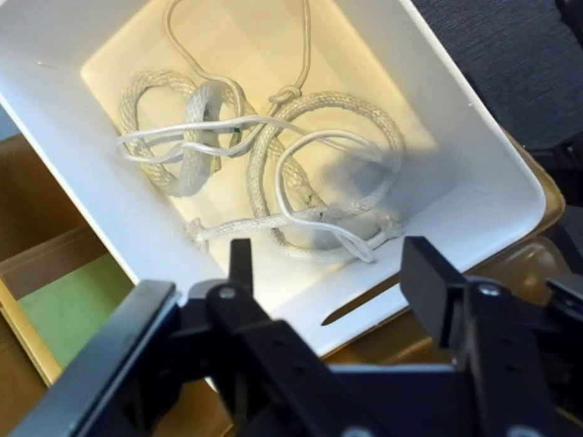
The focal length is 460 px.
Query: Find the distance between the surface at (x=212, y=166) and the camera. In cm, please. Round it. Leave out the unit.
Result: 50
Query: How far away does the surface at (x=160, y=231) sit from the point where this was shot (cm)? Round it. Leave out the unit.
Result: 46
Query: 40 cm — is the surface at (x=373, y=116) closer than that to the camera?
Result: no
